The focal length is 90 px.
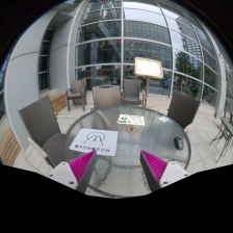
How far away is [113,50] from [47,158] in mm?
3308

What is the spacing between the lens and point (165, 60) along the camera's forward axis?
2.341 meters

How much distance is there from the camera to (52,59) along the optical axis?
7.863ft

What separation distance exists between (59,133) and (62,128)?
1.024 m

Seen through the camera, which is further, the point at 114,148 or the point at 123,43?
the point at 123,43

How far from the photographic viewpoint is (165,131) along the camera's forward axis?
0.606m

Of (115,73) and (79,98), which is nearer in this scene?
(79,98)

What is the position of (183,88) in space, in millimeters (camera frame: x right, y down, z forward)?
(2613, -1065, 2709)

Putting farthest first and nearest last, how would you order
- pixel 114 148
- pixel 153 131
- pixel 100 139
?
pixel 153 131 > pixel 100 139 > pixel 114 148

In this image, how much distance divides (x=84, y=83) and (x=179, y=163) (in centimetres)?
321.8

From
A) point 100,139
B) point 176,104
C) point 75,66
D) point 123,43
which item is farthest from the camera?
point 75,66

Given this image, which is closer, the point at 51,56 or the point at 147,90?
the point at 147,90

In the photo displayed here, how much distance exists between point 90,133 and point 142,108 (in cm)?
62.1

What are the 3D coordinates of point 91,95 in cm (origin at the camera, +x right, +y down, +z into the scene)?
(-91.1, -77.8, 322.9)

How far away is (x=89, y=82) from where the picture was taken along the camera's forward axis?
3248 mm

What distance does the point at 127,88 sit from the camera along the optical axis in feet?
8.748

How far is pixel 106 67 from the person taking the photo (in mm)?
2876

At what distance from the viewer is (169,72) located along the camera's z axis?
101.05 inches

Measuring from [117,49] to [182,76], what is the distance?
2.587 meters

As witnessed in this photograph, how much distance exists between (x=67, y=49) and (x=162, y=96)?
3945 millimetres

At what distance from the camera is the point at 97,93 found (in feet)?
5.057

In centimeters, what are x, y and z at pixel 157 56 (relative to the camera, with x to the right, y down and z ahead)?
(138.0, -200.8, 234.2)

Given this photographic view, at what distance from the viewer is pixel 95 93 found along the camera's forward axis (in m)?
1.529
